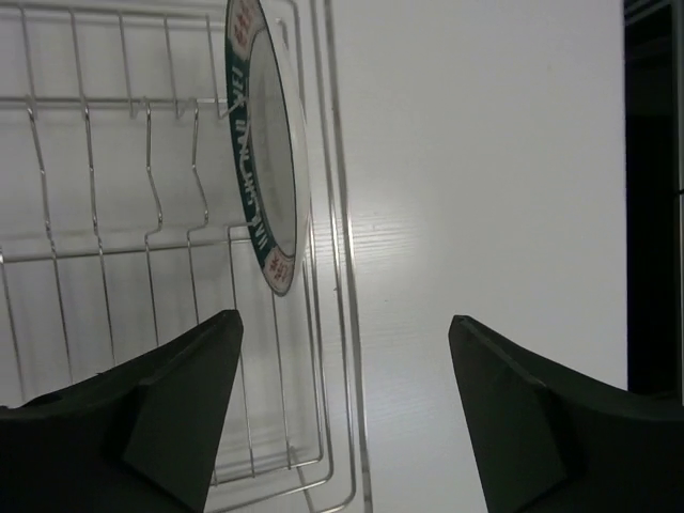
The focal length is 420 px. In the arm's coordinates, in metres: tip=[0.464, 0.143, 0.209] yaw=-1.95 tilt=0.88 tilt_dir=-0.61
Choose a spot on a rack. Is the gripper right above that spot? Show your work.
Rack: pixel (93, 146)
Going straight down, the gripper lands at: (275, 285)
Error right in the picture ≈ -0.138 m
Error up in the picture ≈ 0.109 m
Picture right, in the arm's axes = (cos(yaw), sin(yaw)) = (cos(-1.95), sin(-1.95)) = (-0.370, -0.929)
Picture up, in the arm's axes = (-sin(yaw), cos(yaw)) = (0.929, -0.370)
Move = error right × picture right + error up × picture up = -0.138 × (-0.370, -0.929) + 0.109 × (0.929, -0.370) = (0.152, 0.088) m
Target = tip + move = (0.464, 0.143) + (0.152, 0.088) = (0.616, 0.231) m
Length of the move = √(0.152² + 0.088²) = 0.176 m
Lined up (within 0.02 m)? 0.176 ≥ 0.02, so no
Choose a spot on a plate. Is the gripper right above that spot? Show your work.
Plate: pixel (260, 168)
Going straight down, the gripper lands at: (275, 285)
Error right in the picture ≈ -0.022 m
Error up in the picture ≈ 0.074 m
Picture right, in the arm's axes = (cos(yaw), sin(yaw)) = (cos(-1.95), sin(-1.95)) = (-0.370, -0.929)
Picture up, in the arm's axes = (-sin(yaw), cos(yaw)) = (0.929, -0.370)
Move = error right × picture right + error up × picture up = -0.022 × (-0.370, -0.929) + 0.074 × (0.929, -0.370) = (0.077, -0.007) m
Target = tip + move = (0.464, 0.143) + (0.077, -0.007) = (0.541, 0.136) m
Length of the move = √(0.077² + (-0.007)²) = 0.077 m
Lined up (within 0.02 m)? 0.077 ≥ 0.02, so no
